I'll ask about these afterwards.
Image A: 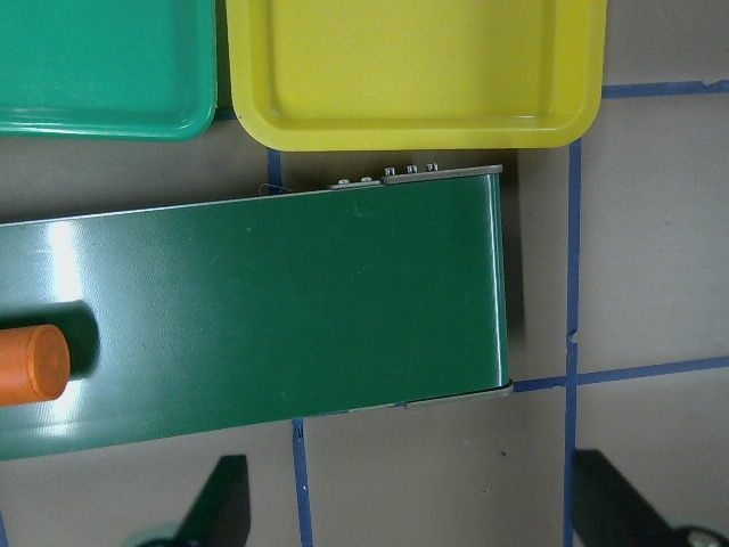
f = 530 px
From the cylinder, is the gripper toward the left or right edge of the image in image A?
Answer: Right.
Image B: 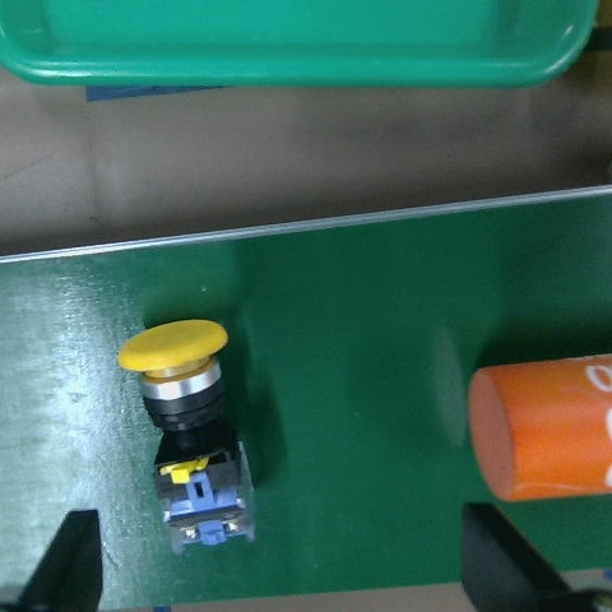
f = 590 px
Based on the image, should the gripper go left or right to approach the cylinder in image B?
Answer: Right.
